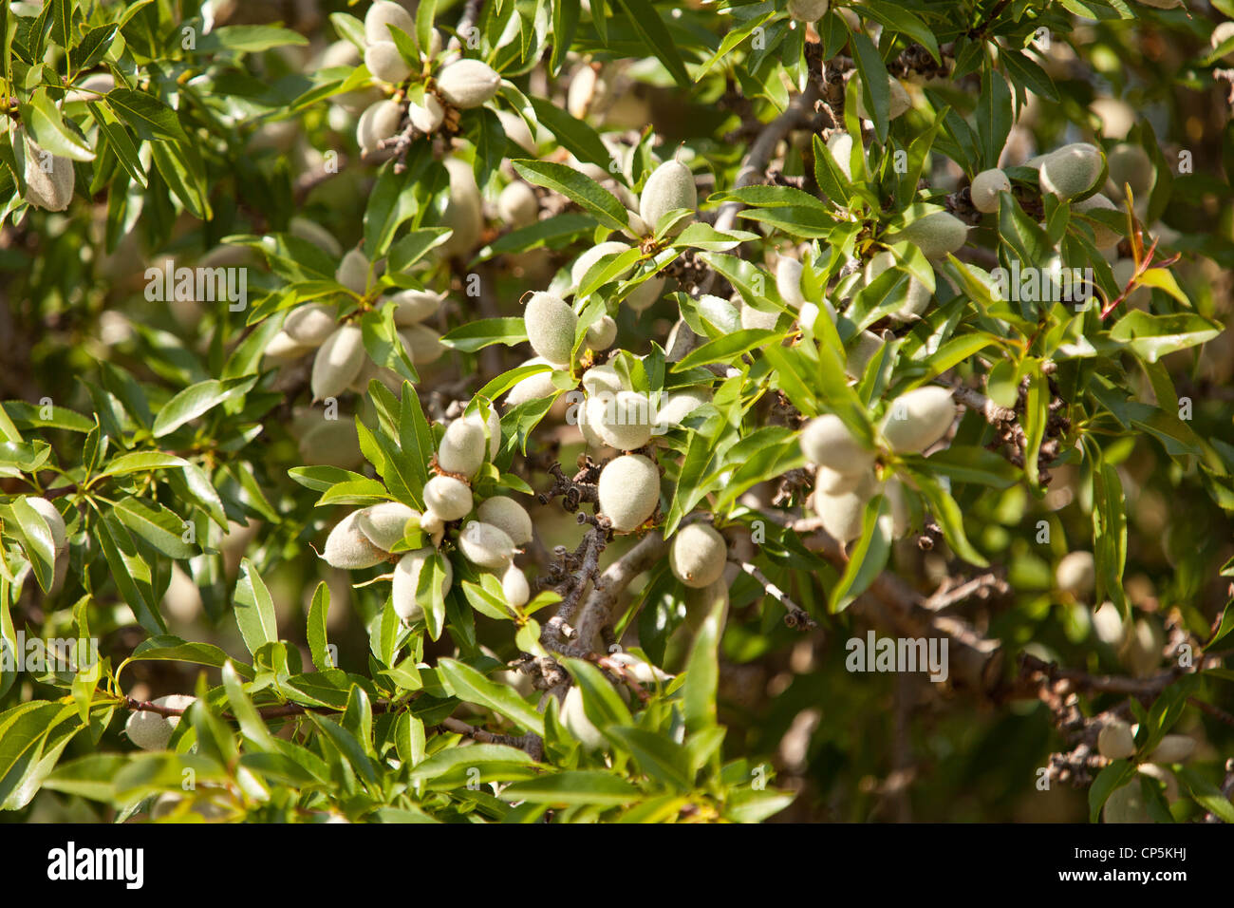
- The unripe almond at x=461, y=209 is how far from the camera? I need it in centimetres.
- 79.4 centimetres
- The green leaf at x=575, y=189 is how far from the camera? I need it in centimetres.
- 65.5 centimetres
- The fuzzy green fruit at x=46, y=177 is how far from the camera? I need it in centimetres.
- 66.2 centimetres
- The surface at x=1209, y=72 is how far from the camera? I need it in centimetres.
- 84.4 centimetres
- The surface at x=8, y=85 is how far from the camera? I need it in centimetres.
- 64.9 centimetres
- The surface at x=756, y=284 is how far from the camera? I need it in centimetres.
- 61.4 centimetres
